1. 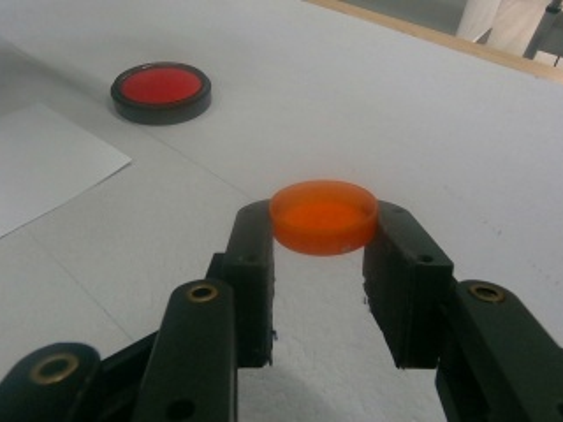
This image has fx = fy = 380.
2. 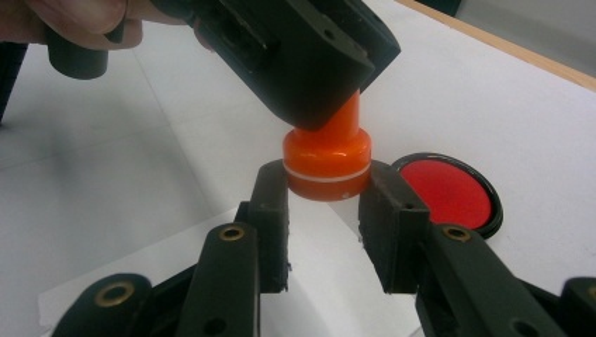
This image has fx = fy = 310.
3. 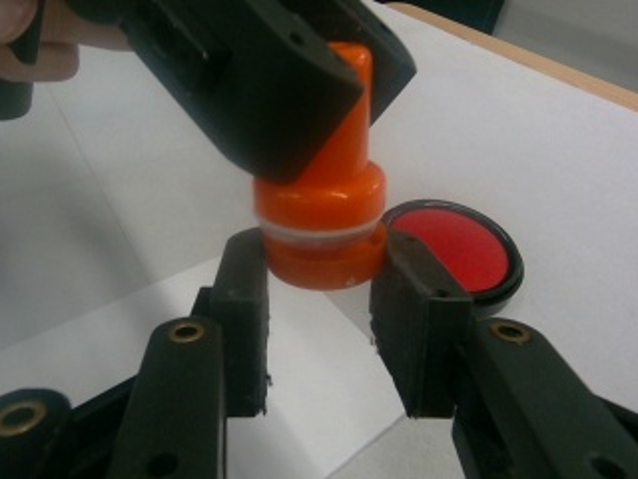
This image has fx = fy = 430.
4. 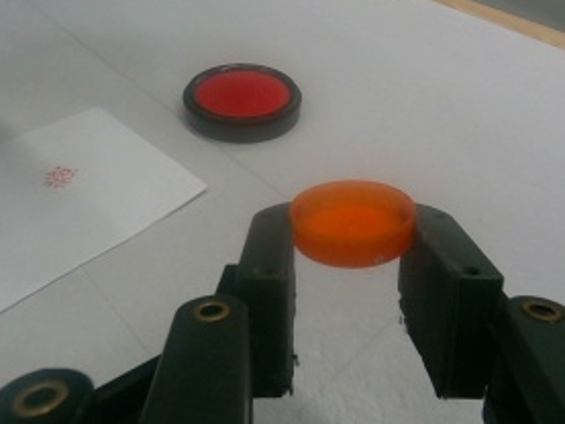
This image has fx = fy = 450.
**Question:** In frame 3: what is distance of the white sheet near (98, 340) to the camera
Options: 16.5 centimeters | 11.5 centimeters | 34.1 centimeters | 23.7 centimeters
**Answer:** 16.5 centimeters

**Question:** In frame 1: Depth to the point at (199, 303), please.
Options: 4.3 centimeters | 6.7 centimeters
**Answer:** 6.7 centimeters

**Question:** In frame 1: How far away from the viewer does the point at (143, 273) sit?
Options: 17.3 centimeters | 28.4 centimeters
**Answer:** 17.3 centimeters

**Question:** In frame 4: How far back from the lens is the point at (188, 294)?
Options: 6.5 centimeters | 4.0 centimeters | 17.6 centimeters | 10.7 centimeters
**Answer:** 17.6 centimeters

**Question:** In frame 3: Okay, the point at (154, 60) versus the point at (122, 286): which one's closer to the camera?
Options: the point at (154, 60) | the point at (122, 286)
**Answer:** the point at (154, 60)

